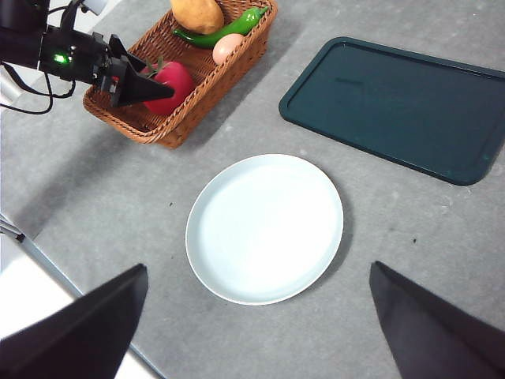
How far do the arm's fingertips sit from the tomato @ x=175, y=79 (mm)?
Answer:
436 mm
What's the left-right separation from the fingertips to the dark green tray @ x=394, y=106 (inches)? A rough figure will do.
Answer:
right by 7 in
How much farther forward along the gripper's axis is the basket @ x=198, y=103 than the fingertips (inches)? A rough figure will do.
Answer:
16 in
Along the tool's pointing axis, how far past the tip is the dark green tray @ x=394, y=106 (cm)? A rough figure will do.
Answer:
35 cm
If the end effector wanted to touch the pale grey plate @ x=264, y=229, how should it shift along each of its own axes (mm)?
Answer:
right by 7 mm / down by 122 mm / forward by 263 mm
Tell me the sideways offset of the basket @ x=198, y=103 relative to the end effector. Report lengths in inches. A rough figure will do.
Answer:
left by 3 in
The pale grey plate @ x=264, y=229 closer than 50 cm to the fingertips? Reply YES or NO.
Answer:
YES
